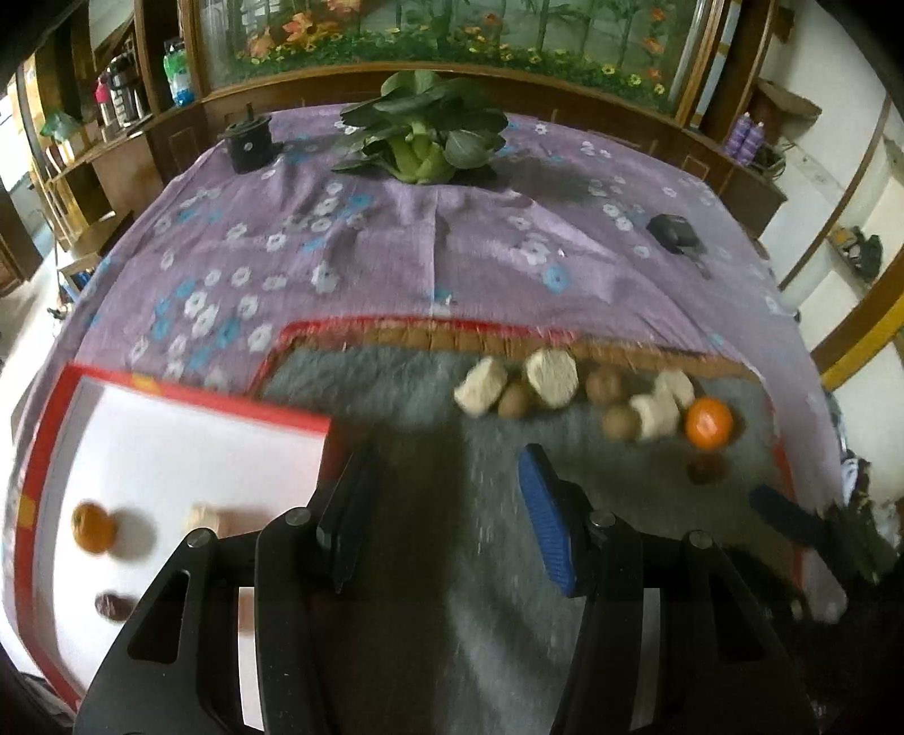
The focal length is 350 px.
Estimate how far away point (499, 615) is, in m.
0.133
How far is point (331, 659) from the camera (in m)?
0.111
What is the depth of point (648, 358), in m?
0.213
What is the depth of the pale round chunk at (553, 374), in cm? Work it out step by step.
Actual size ≈ 3.3 cm
Endpoints: (537, 350), (570, 400)
Apparent size = sqrt((570 - 537)^2 + (400 - 350)^2) = 60 px
Distance = focal length * actual size / apparent size = 350 * 3.3 / 60 = 19.2 cm
